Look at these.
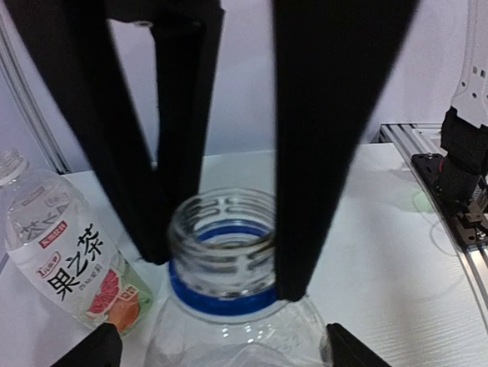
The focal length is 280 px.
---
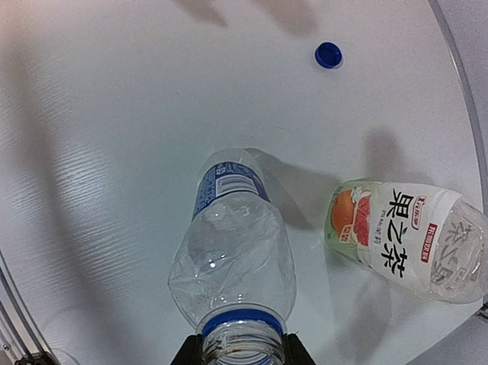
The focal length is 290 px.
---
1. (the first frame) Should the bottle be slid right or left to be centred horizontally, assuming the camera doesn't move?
right
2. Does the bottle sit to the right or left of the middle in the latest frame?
right
